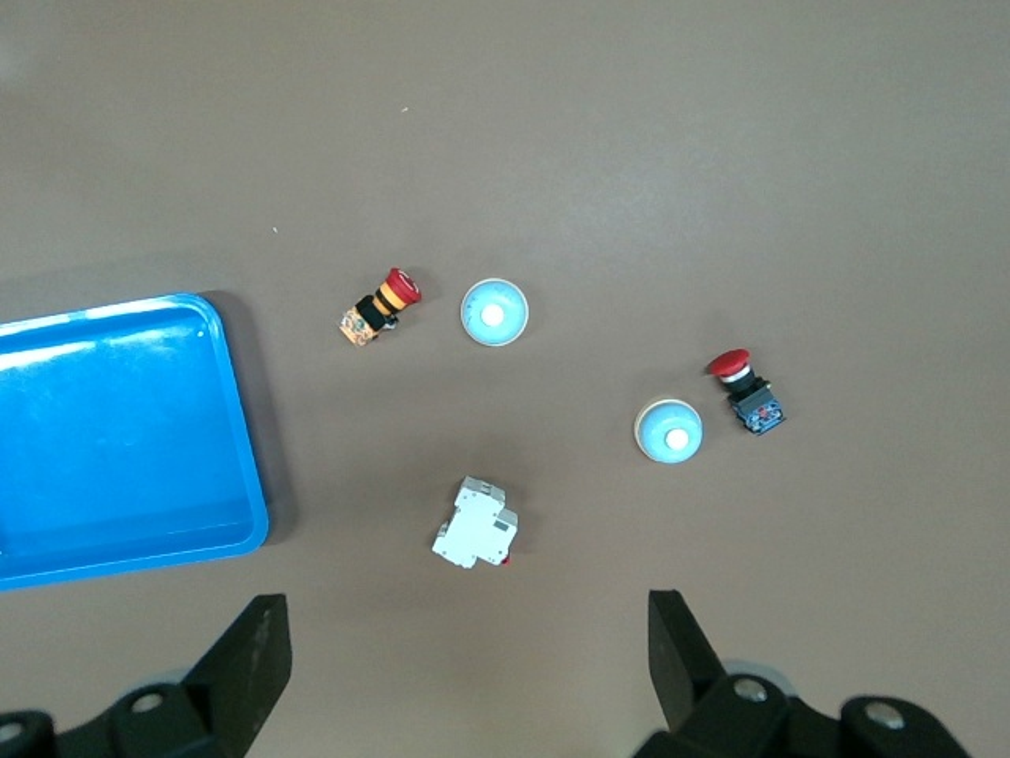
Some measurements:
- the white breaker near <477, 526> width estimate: 7 centimeters
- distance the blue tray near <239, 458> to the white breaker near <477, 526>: 24 centimeters
